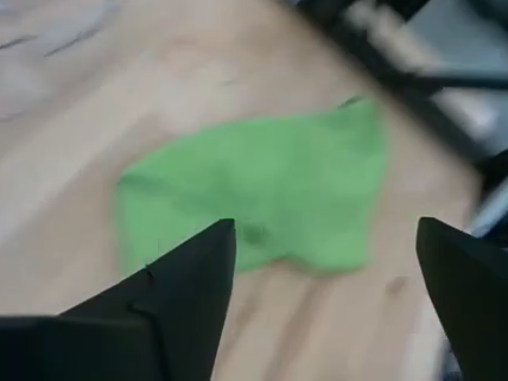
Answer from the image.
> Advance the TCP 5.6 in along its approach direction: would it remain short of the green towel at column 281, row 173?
Yep
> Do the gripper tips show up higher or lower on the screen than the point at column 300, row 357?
The gripper tips are higher in the image.
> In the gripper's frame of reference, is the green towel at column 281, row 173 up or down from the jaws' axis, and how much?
Move the gripper 9.3 cm down.
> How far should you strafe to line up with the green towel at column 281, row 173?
It's 2.5 cm to the left.
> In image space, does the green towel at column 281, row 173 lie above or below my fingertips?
In the photo, the green towel at column 281, row 173 is above the fingertips.
